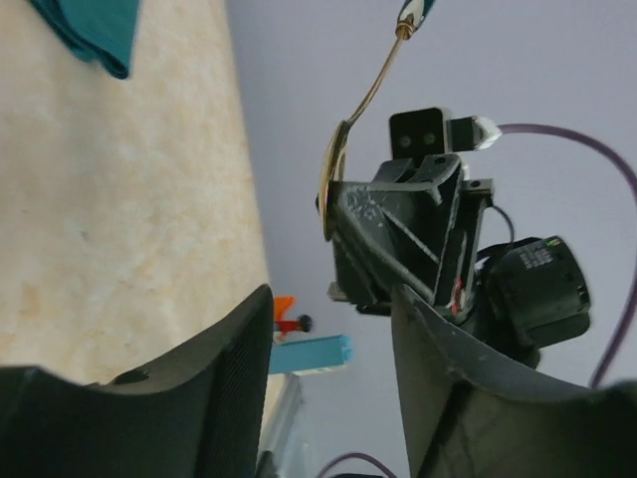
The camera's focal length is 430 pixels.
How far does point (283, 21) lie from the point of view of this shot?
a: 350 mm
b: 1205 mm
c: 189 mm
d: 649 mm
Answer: d
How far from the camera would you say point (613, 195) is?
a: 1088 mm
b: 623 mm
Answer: b
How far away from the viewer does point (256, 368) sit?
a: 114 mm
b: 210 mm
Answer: a
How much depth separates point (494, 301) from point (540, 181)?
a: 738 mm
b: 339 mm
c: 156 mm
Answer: b
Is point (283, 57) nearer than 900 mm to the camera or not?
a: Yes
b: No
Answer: a
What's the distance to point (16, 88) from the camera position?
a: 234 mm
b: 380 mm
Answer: a
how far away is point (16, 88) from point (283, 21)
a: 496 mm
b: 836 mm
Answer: a
